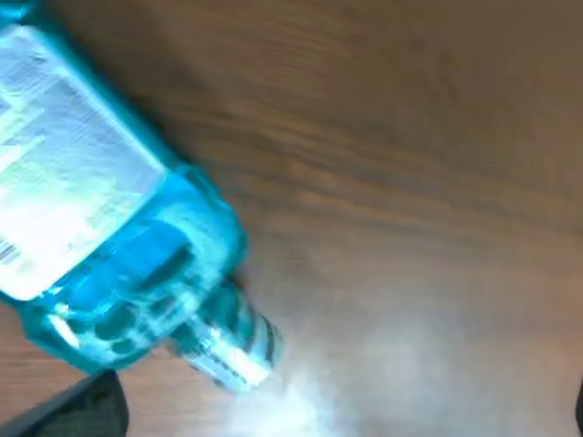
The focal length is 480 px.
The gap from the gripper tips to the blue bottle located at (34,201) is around 4 inches.
